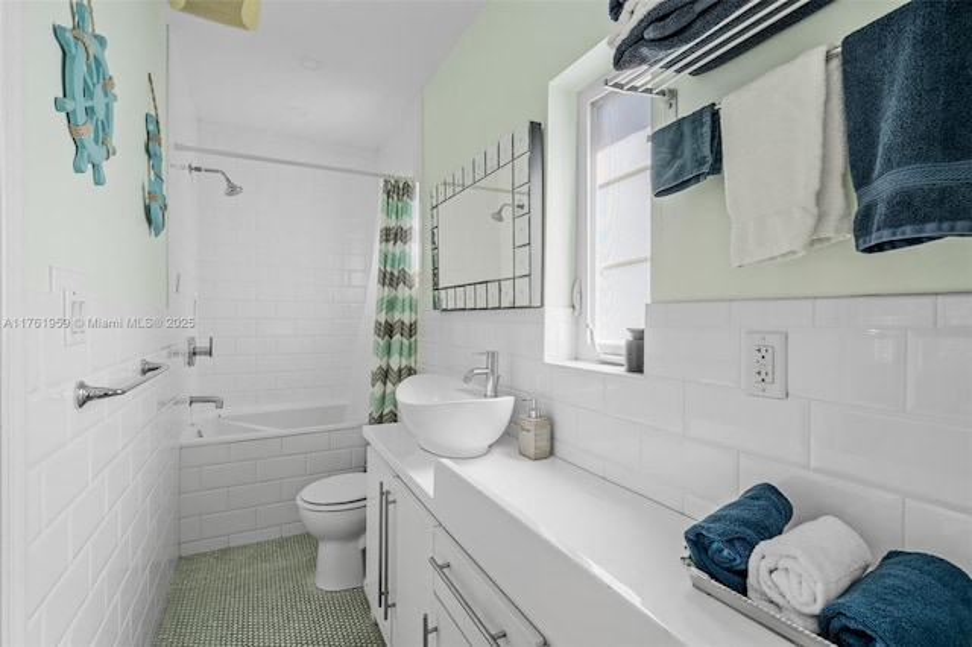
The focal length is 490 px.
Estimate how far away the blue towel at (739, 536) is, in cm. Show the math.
Endpoints: (769, 482), (711, 579)
Physical size ≈ 17.0 cm
Size in the image = √((769 - 711)² + (579 - 482)²) = 113 px
Distance from the camera = focal length · physical size / size in the image = 490 · 17.0 / 113 = 73.7 cm
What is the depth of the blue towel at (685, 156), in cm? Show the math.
Endpoints: (715, 104), (654, 196)
Physical size ≈ 23.5 cm
Size in the image = √((715 - 654)² + (196 - 104)²) = 110 px
Distance from the camera = focal length · physical size / size in the image = 490 · 23.5 / 110 = 104.7 cm
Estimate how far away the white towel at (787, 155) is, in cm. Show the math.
Endpoints: (778, 67), (791, 258)
Physical size ≈ 33.1 cm
Size in the image = √((791 - 778)² + (258 - 67)²) = 191 px
Distance from the camera = focal length · physical size / size in the image = 490 · 33.1 / 191 = 84.9 cm
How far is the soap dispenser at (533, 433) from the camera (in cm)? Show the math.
Endpoints: (535, 398), (534, 460)
Physical size ≈ 19.6 cm
Size in the image = √((535 - 534)² + (460 - 398)²) = 62 px
Distance from the camera = focal length · physical size / size in the image = 490 · 19.6 / 62 = 154.9 cm
